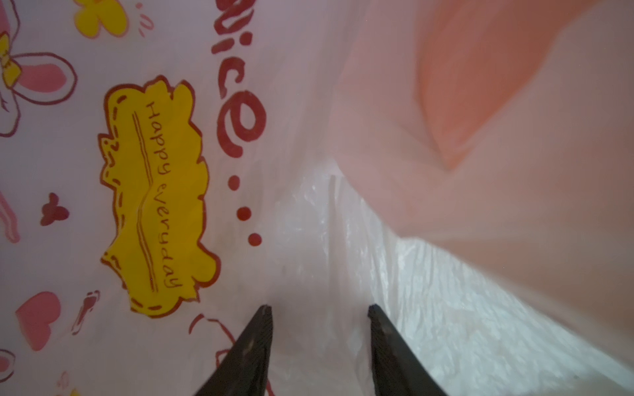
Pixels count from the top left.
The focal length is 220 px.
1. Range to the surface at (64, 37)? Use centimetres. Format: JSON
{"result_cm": 11.1}
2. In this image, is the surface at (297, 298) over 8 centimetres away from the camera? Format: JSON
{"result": true}
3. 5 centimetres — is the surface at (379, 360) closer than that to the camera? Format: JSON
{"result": false}
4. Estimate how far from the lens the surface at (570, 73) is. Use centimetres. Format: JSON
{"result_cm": 9.3}
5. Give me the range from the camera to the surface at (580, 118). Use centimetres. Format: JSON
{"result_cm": 9.3}
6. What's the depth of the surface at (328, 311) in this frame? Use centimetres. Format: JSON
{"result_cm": 10.4}
